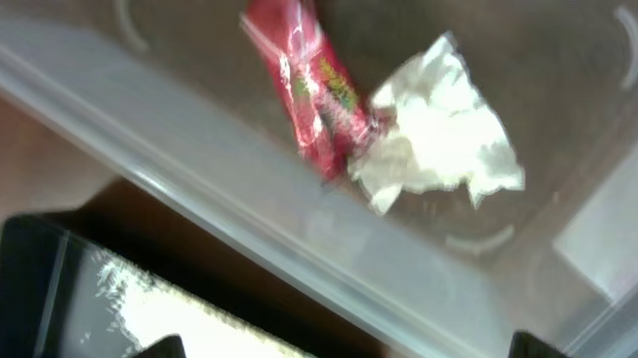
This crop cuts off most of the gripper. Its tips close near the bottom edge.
> I want to know the distance between the gripper fingertips and the red snack wrapper @ (334, 125).
121mm.
> Along the hand's own axes, what displacement gets it to the white napkin @ (443, 149)?
45mm to the right, 19mm up, 110mm forward.
